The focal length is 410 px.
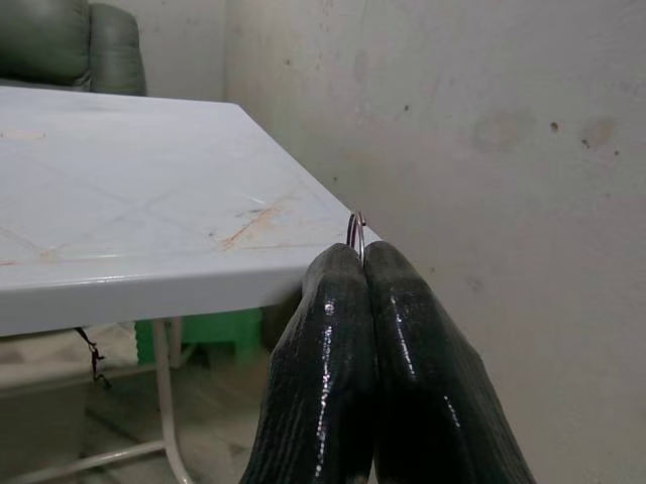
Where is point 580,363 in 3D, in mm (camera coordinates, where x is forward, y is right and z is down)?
(356, 231, 108)

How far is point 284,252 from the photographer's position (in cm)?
37.1

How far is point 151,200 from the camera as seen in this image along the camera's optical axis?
1.420 ft

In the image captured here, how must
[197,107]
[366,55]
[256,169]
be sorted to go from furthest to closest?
[197,107], [366,55], [256,169]

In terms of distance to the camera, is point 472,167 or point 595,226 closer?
point 595,226

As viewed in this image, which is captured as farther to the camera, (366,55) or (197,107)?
(197,107)

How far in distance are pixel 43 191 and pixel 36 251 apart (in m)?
0.14

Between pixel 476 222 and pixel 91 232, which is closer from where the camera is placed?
pixel 91 232

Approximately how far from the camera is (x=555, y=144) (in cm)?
36.6

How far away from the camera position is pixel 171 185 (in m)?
0.48

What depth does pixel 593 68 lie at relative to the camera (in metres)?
0.33

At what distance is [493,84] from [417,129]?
13.8 centimetres

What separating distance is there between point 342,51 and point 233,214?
0.48 metres

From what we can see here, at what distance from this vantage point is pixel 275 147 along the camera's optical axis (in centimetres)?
68.8

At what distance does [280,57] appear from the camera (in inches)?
41.78

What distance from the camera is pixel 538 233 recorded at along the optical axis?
0.39 m

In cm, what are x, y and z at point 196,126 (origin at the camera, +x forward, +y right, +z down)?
(78.1, -23.2, -21.7)

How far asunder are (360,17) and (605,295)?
0.59m

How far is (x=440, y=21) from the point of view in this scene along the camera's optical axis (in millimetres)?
505

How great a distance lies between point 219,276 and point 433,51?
0.40 m

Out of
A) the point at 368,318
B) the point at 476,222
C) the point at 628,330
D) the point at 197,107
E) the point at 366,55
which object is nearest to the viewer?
the point at 368,318

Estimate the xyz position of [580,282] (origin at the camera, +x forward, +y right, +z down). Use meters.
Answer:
(0.351, 0.227, 0.037)

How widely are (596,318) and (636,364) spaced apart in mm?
42
